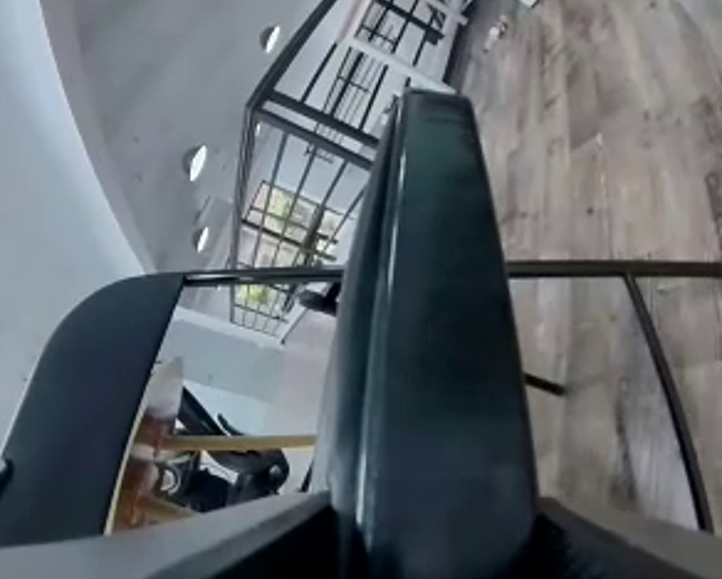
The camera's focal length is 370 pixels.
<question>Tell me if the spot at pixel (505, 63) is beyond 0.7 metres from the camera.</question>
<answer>yes</answer>
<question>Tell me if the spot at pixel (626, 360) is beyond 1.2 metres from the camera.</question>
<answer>no</answer>
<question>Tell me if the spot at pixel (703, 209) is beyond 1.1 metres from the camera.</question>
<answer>no</answer>
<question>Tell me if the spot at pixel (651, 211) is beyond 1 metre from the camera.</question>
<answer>no</answer>
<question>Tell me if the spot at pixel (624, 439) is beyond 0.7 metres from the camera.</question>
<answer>no</answer>
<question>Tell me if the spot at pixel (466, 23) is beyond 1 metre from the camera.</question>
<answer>yes</answer>
